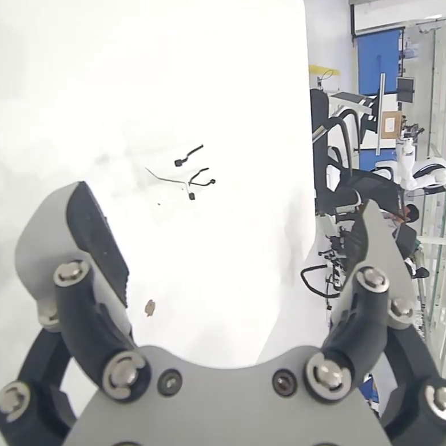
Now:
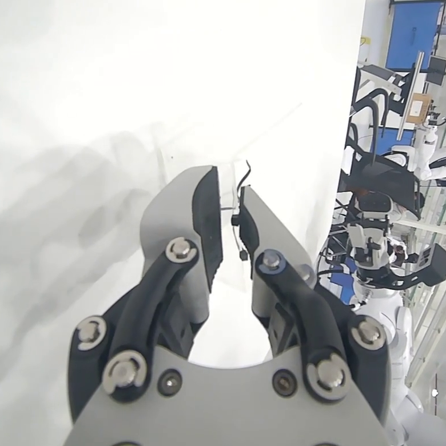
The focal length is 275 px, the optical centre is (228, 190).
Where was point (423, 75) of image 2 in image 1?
[394, 95]
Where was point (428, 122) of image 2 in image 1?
[403, 135]
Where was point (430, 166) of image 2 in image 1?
[414, 176]
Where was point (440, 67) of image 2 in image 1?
[408, 86]
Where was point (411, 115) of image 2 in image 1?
[387, 131]
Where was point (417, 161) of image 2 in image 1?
[401, 173]
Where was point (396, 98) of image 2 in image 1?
[370, 118]
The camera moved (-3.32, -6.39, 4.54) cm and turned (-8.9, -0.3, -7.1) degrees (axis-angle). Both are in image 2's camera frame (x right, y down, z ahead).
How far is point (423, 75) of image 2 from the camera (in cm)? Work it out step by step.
Same point in image 1: (394, 95)
Lens distortion: too large to triangulate
Depth by eye ≈ 365.8 cm
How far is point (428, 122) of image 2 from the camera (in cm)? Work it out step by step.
Same point in image 1: (403, 135)
Lens distortion: too large to triangulate
Depth by eye ≈ 217.0 cm
